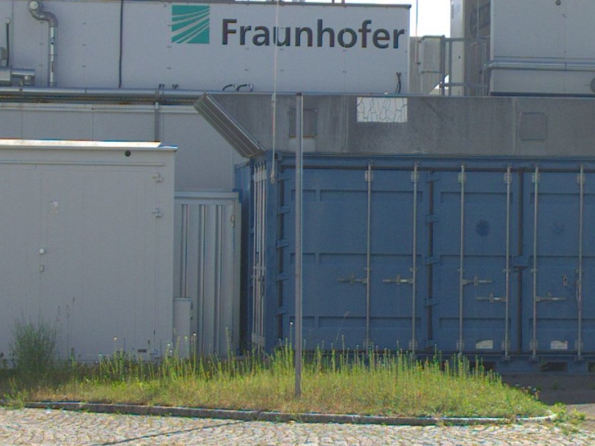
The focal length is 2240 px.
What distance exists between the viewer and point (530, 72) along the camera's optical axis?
32.4m

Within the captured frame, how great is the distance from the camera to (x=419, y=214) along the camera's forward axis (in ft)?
86.1

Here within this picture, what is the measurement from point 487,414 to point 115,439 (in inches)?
142

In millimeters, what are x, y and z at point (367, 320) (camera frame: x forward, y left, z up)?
(26155, -820, -1131)

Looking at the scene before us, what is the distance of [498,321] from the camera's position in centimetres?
2636

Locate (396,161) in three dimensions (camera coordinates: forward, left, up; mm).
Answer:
(26251, -1164, 721)

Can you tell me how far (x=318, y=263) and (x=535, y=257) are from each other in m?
2.58

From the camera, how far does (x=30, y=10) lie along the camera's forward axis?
1265 inches

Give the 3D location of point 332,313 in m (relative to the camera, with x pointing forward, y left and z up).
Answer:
(26.16, -0.41, -1.06)

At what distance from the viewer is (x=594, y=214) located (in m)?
26.4

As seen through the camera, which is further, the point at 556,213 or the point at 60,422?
the point at 556,213

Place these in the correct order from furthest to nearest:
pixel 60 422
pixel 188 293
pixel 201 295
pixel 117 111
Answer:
pixel 117 111 > pixel 201 295 > pixel 188 293 > pixel 60 422

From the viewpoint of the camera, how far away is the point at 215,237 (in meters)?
28.4

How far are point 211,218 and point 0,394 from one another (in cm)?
598

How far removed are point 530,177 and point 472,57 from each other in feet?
18.2

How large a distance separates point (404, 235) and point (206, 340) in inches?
106

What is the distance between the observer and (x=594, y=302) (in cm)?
2644

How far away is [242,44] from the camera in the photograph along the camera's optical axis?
32.4 metres

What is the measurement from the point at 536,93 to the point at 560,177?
6202mm

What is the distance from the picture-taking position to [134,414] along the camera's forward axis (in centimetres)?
2153

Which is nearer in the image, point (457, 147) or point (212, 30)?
point (457, 147)

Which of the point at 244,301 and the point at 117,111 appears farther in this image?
the point at 117,111

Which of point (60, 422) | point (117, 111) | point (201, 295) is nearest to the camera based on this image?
point (60, 422)
